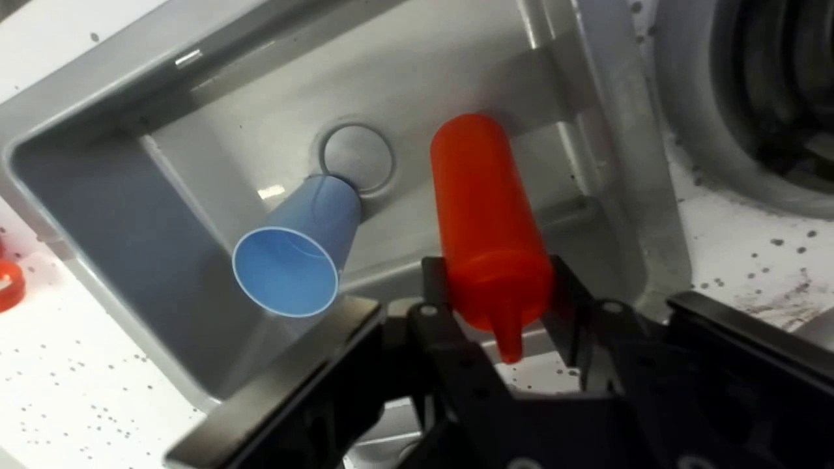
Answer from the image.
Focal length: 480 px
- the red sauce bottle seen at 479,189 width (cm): 3
